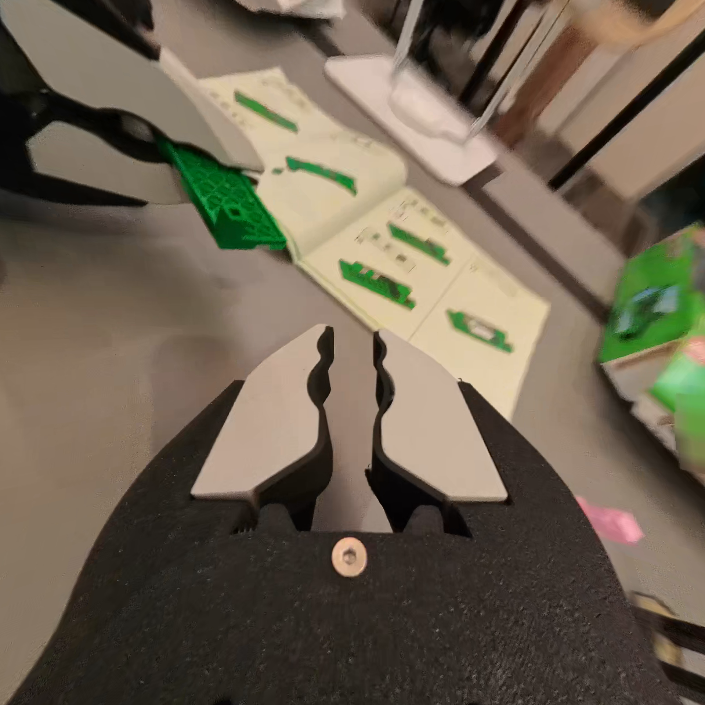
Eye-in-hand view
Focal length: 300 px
Between the grey tabletop near (95, 313) and the open booklet near (381, 244), which is further from where the shot was taken? Tell me briefly.
Answer: The open booklet sits farther back.
How far is point (133, 102) from where the picture was taken? Tell me briefly.
Answer: Around 11.7 cm.
In terms of depth, which comes first from the camera: point (550, 257) or point (129, 241)? Tell me briefly.
Answer: Point (129, 241) is the nearer one.
i need the depth for point (217, 253)
Tell me briefly.
Answer: The camera is 20.1 cm from point (217, 253).
Which of point (135, 423) and point (603, 300) is the camera farther from? Tell me briefly.
Answer: Point (603, 300) is deeper.
How far does the camera sit from point (300, 70)? Tell me briefly.
Answer: Approximately 34.0 cm.
Report the point-to-point distance between the open booklet near (381, 244) and point (550, 257). Tell me briefly.
Answer: Somewhere around 24.5 cm.
Using depth, how far is point (603, 300) from the grey tabletop near (95, 313)? Tell me briefly.
Answer: About 49.8 cm apart.
